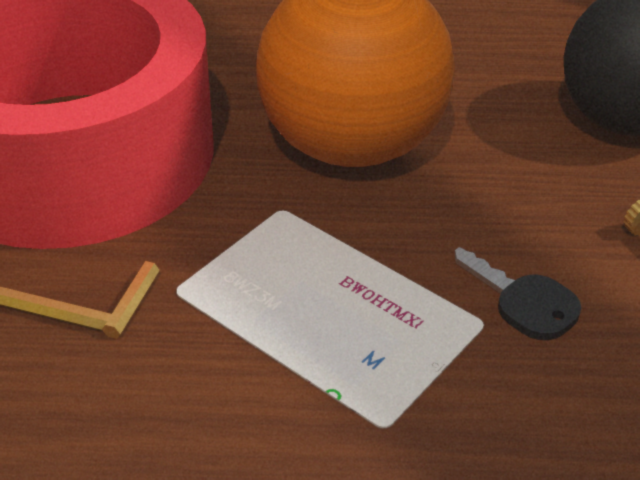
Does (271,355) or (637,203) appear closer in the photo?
(271,355)

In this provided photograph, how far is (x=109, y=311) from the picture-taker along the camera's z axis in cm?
31.7

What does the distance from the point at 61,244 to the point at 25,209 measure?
0.060 feet

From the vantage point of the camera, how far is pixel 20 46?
0.382m

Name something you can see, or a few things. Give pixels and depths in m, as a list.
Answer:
- key (527, 299): 0.319 m

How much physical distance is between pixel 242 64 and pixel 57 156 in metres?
0.131

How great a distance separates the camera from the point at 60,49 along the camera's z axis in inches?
15.34

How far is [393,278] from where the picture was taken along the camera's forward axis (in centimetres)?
32.8

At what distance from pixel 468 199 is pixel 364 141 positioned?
0.156 feet

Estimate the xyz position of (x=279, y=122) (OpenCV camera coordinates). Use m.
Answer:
(-0.014, -0.041, 0.350)

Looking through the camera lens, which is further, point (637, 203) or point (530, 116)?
point (530, 116)

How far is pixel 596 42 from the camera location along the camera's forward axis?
14.15 inches

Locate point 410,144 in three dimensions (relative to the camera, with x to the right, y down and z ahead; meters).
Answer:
(0.032, -0.034, 0.351)

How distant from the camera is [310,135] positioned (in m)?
0.343

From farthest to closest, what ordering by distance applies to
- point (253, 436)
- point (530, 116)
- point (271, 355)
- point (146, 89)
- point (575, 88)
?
point (530, 116) > point (575, 88) > point (146, 89) > point (271, 355) > point (253, 436)

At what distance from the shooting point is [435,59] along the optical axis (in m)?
0.338

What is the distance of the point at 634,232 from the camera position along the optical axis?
34.4cm

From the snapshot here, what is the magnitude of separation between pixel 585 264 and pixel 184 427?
0.478 ft
